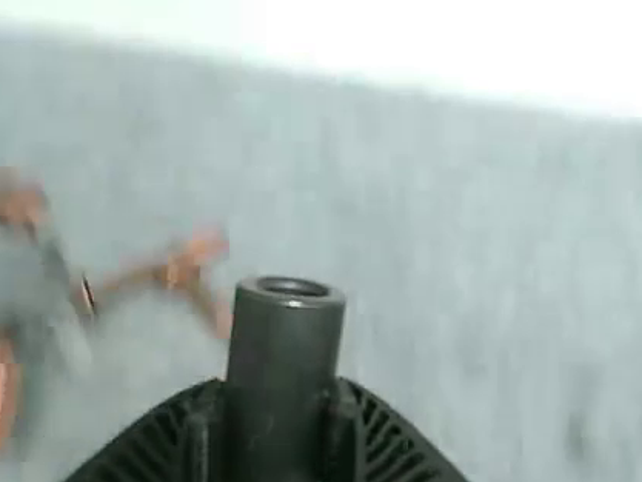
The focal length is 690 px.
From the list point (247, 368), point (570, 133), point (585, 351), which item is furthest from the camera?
point (570, 133)

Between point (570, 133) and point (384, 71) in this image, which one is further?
point (384, 71)

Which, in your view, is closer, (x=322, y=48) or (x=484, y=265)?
(x=484, y=265)

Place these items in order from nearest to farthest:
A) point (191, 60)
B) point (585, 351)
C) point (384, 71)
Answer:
point (585, 351), point (384, 71), point (191, 60)

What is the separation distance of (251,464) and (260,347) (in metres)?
0.020

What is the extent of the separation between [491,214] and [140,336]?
0.512ft

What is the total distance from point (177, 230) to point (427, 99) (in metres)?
0.163

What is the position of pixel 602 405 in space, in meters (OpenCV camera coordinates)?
(0.090, 0.053, 0.223)

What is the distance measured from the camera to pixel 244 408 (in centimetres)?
11.1

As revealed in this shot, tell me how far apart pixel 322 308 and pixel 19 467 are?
158 mm

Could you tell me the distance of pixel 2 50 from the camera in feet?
1.582

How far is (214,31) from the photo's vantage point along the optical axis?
512 millimetres

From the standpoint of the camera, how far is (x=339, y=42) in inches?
18.53

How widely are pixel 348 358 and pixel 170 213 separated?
0.398ft

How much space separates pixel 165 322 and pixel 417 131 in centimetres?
17.1

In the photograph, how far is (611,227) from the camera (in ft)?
0.962

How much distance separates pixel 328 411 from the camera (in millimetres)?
115

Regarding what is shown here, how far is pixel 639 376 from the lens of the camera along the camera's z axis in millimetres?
232

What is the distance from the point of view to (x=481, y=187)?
1.053 ft

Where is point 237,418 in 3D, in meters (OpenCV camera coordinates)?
(-0.014, 0.029, 0.112)

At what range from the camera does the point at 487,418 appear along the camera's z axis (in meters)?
0.222

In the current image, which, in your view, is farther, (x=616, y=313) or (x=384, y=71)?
(x=384, y=71)

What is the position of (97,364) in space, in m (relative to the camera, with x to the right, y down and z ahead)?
(-0.081, 0.045, 0.249)
